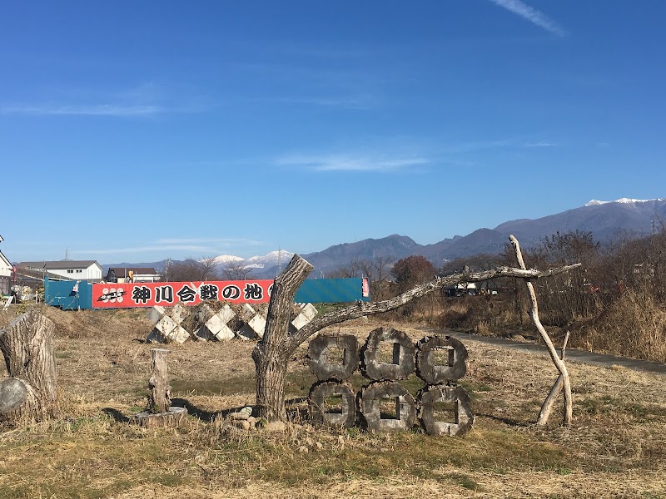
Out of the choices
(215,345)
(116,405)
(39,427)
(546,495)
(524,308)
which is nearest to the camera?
(546,495)

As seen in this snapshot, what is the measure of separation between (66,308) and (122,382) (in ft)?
68.2

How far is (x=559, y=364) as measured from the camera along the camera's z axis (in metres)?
8.89

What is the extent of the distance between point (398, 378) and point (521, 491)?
280 centimetres

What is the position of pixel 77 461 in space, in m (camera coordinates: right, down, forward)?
(-2.85, 2.37, 6.81)

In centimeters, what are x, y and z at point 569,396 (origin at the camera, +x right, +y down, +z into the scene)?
(346, 215, 895)

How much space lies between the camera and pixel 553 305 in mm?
23531

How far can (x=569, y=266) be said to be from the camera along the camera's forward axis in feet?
29.8

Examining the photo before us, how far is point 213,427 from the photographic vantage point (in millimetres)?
8031

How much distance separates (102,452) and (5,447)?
124 centimetres

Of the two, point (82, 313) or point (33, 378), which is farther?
point (82, 313)

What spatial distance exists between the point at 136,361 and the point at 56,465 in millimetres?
9453

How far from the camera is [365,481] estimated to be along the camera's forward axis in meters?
6.24

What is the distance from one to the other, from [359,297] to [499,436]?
24.6 meters

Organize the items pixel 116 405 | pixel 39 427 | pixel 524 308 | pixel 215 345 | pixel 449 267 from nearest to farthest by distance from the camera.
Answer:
pixel 39 427 → pixel 116 405 → pixel 215 345 → pixel 524 308 → pixel 449 267

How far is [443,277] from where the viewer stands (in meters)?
9.34

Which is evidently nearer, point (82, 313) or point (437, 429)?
point (437, 429)

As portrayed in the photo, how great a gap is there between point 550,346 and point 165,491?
5.76m

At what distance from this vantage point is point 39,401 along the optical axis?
8.70 m

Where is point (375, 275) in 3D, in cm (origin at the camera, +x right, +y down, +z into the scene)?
(343, 214, 4991)

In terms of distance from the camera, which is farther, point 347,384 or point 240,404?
point 240,404

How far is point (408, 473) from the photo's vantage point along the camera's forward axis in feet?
21.4

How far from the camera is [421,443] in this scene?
25.5 feet
